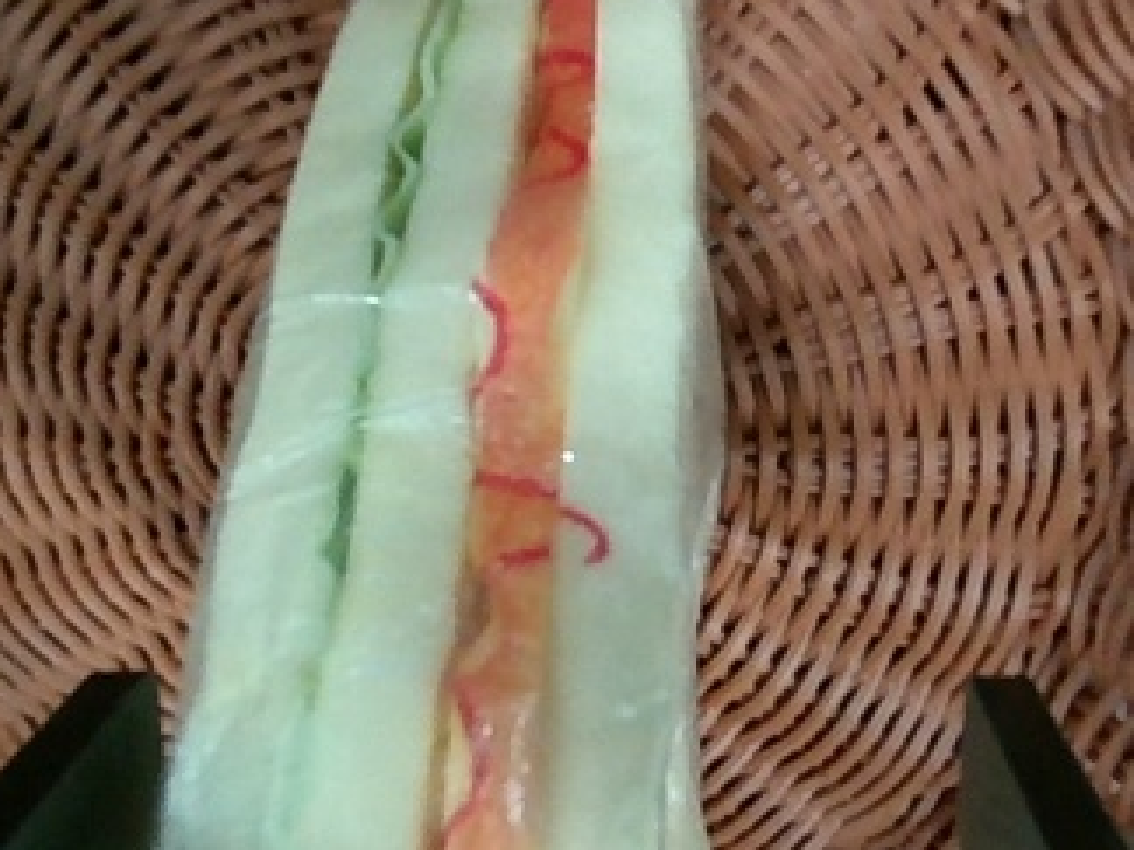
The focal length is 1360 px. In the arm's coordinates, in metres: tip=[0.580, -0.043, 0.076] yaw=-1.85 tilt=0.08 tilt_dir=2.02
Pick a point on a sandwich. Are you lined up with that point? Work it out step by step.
Sandwich: pixel (467, 557)
Going straight down, the gripper lands at: (573, 693)
Offset right in the picture ≈ -0.008 m
Offset up in the picture ≈ 0.028 m
Picture right, in the arm's axes = (cos(yaw), sin(yaw)) = (cos(-1.85), sin(-1.85)) = (-0.276, -0.961)
Picture up, in the arm's axes = (-sin(yaw), cos(yaw)) = (0.961, -0.276)
Move = offset right × picture right + offset up × picture up = -0.008 × (-0.276, -0.961) + 0.028 × (0.961, -0.276) = (0.029, 0.000) m
Target = tip + move = (0.580, -0.043) + (0.029, 0.000) = (0.609, -0.043) m
Distance to move = √(0.029² + 0.000²) = 0.029 m
Lined up (within 0.02 m)? 0.029 ≥ 0.02, so no
